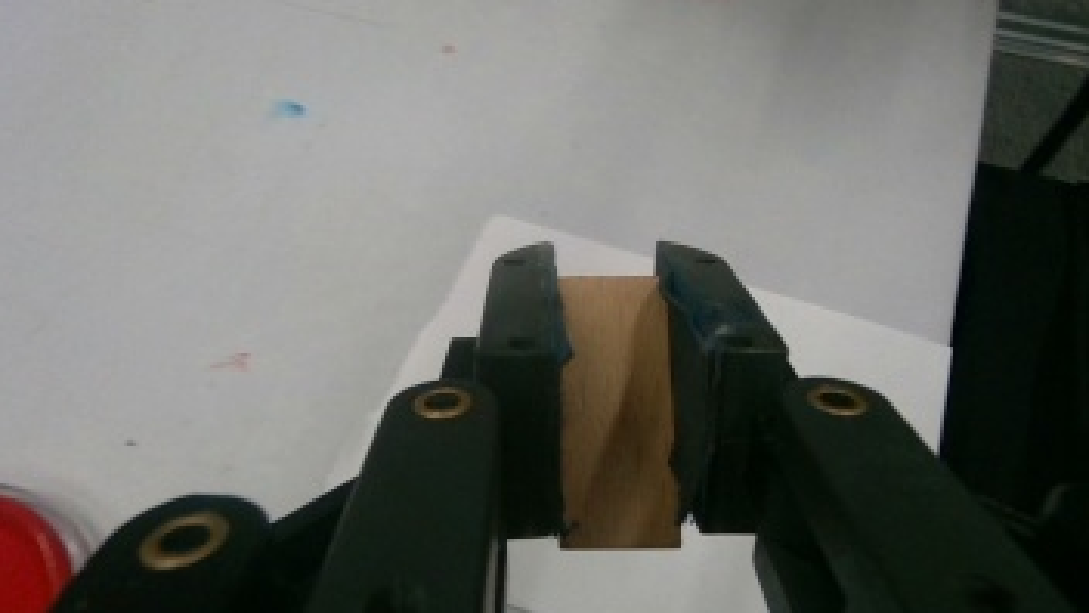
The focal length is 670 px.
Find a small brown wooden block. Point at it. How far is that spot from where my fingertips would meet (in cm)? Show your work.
Where the fingertips would meet: at (599, 318), depth ≈ 10.8 cm
Small brown wooden block: at (617, 400), depth ≈ 9.6 cm
Forward = object depth - fingertip depth = 9.6 - 10.8 = -1.2 cm
Right of the fingertips ≈ 0.2 cm
Down from the fingertips ≈ 1.2 cm
Total distance = √(forward² + right² + down²) = √((-1.2)² + 0.2² + 1.2²) = 1.7 cm
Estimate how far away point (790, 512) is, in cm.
7.9
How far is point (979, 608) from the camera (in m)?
0.05
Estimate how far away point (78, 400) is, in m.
0.20
